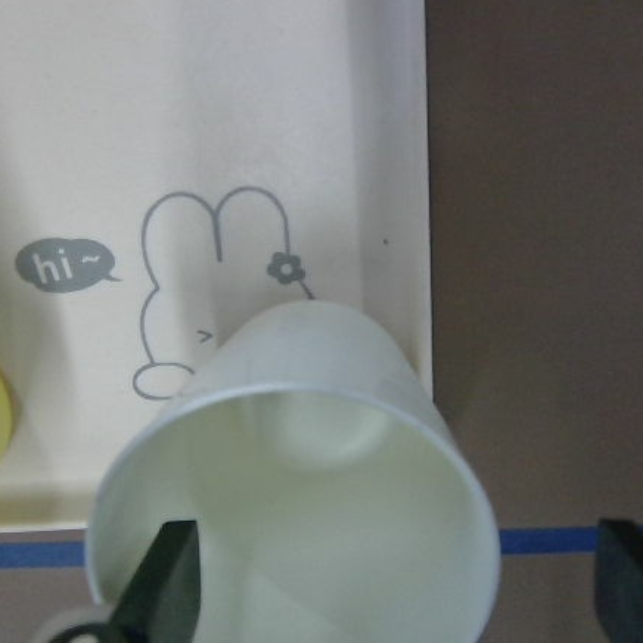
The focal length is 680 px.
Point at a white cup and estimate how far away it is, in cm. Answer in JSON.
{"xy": [313, 462], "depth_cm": 21.8}
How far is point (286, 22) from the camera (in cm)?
17.9
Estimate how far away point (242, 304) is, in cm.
20.1
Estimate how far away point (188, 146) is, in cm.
18.8
